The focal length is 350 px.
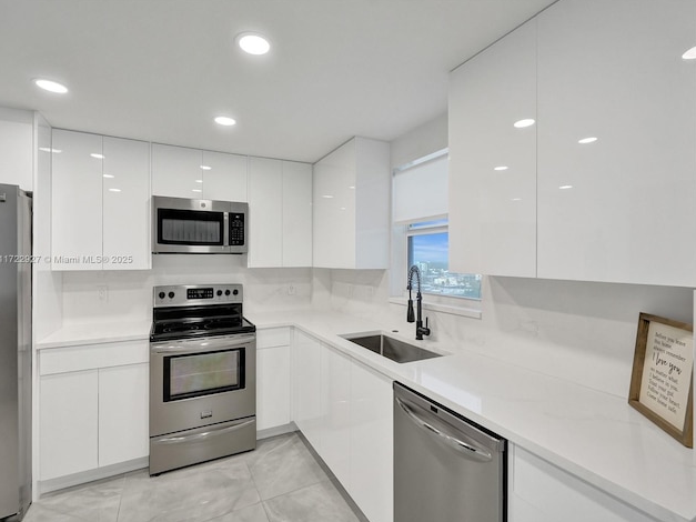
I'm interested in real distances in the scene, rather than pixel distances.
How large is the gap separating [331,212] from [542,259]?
74.1 inches

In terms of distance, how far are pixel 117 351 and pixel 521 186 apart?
2614mm

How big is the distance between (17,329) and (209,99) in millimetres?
1677

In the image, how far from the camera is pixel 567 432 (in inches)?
42.2

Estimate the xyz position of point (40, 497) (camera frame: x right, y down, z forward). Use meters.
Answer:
(-1.92, 1.47, 2.15)

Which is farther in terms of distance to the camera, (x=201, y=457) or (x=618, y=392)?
(x=201, y=457)

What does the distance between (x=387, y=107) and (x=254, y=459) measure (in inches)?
103

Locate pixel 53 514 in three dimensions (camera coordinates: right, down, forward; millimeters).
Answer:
(-1714, 1477, 2007)

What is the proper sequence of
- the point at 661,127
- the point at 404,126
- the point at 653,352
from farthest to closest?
the point at 404,126, the point at 653,352, the point at 661,127

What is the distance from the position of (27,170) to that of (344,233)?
202cm

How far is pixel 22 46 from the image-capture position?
146 centimetres

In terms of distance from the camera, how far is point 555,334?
1.55 metres

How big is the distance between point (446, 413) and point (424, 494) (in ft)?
1.25

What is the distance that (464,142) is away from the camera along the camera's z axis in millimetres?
1598

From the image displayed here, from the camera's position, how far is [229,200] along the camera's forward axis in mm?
2974

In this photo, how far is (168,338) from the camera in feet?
7.89

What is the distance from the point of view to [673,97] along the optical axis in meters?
0.93

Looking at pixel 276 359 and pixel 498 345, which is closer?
pixel 498 345

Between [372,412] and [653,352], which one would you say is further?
[372,412]

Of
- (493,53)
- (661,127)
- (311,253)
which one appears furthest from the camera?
(311,253)

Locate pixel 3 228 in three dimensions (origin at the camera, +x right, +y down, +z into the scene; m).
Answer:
(-1.89, -0.18, 1.89)

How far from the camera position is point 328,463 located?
2252 mm

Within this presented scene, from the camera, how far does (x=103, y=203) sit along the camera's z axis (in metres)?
2.54
